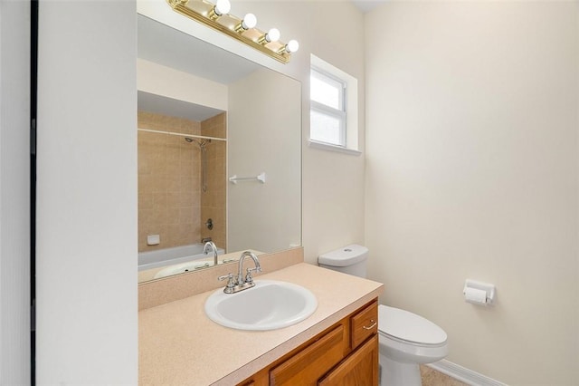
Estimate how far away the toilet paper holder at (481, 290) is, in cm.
161.2
